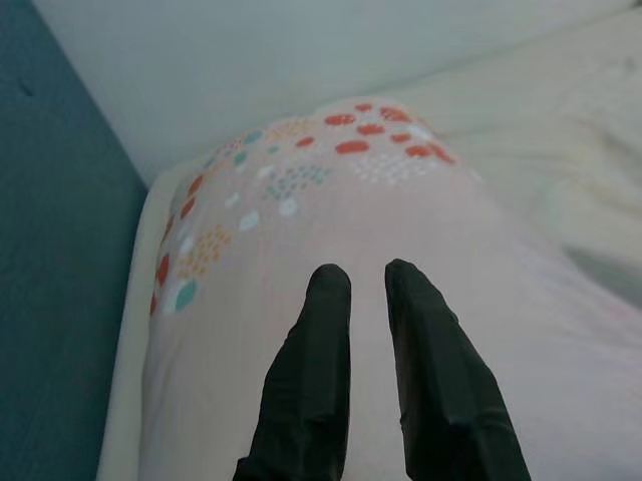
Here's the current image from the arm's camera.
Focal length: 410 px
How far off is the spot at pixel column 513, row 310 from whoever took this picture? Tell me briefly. Its depth is about 7.7 inches.
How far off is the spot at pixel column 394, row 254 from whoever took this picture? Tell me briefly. Its depth is about 9.4 inches.
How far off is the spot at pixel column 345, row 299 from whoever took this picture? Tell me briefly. Its depth is about 3.5 inches.
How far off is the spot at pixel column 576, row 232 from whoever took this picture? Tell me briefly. Its depth is about 16.2 inches.
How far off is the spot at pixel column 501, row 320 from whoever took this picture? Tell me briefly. Its depth is about 7.5 inches.
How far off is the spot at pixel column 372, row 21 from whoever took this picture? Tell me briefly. Its depth is about 32.3 inches.
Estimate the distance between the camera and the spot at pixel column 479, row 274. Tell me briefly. It's roughly 8.5 inches from the lens.
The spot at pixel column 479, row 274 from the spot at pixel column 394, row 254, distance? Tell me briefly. ~1.9 inches
